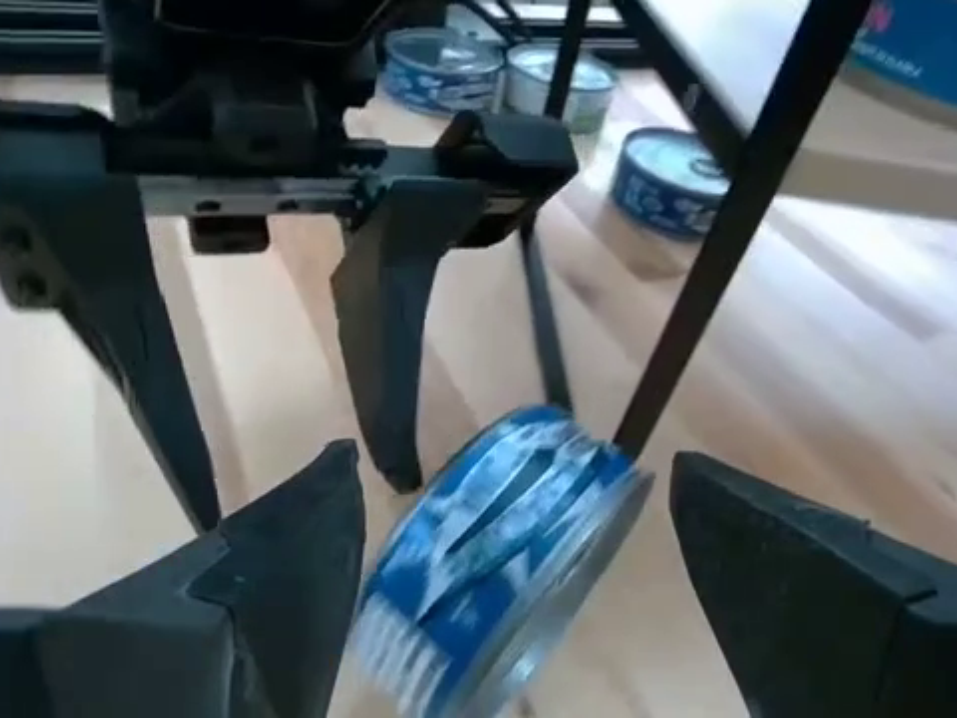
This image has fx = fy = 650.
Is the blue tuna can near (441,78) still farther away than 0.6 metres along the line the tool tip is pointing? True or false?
false

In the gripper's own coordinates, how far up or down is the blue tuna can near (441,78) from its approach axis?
Shift 0.084 metres up.

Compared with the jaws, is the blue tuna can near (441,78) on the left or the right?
Easy: left.

